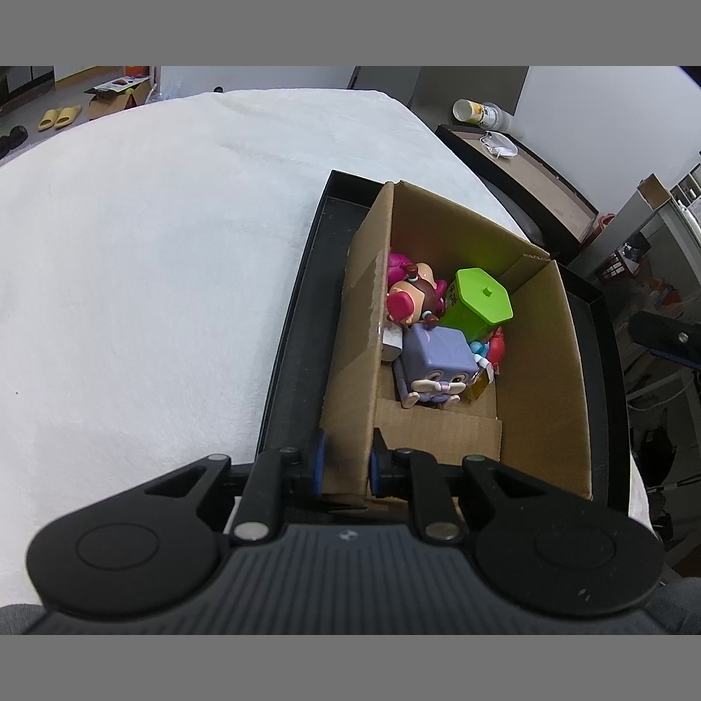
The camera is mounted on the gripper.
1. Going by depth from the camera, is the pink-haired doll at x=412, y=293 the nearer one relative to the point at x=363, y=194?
yes
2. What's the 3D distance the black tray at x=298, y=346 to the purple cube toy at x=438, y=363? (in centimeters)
10.1cm
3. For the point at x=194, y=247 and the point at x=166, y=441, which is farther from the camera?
the point at x=194, y=247
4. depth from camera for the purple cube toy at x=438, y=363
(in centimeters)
20.1cm
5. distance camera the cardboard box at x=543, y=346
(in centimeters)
22.0cm
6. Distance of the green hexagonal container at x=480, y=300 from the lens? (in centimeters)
23.1cm
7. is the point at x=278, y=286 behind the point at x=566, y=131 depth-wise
no
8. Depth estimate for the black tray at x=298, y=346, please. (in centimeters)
23.7cm
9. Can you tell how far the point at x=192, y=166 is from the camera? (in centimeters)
28.9cm
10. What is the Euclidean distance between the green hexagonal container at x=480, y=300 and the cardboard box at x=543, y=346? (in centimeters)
6.3cm
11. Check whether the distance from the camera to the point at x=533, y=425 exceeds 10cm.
yes
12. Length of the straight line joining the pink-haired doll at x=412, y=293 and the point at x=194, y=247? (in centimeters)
18.7cm
